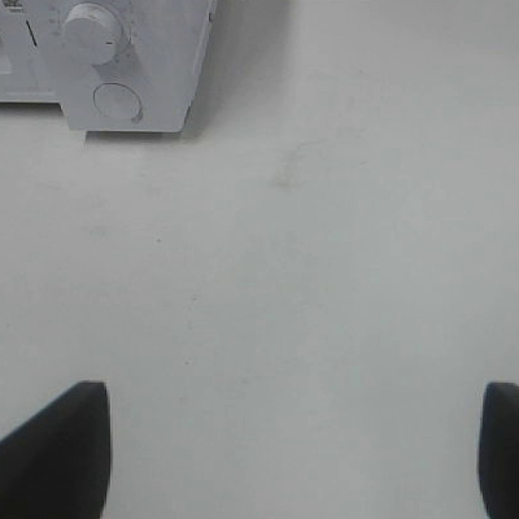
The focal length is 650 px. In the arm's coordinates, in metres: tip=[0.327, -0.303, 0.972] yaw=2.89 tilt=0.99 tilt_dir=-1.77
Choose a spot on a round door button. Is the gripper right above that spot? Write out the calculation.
Round door button: pixel (94, 35)
Where the gripper would land: below the picture
Offset right in the picture ≈ -0.141 m
Offset up in the picture ≈ 0.331 m
Picture right, in the arm's axes = (cos(yaw), sin(yaw)) = (cos(2.89), sin(2.89)) = (-0.969, 0.249)
Picture up, in the arm's axes = (-sin(yaw), cos(yaw)) = (-0.249, -0.969)
Move = offset right × picture right + offset up × picture up = -0.141 × (-0.969, 0.249) + 0.331 × (-0.249, -0.969) = (0.054, -0.356) m
New position = tip + move = (0.327, -0.303) + (0.054, -0.356) = (0.381, -0.659) m
Distance to move = √(0.054² + (-0.356)²) = 0.360 m
Lined up (within 0.02 m)? 0.360 ≥ 0.02, so no
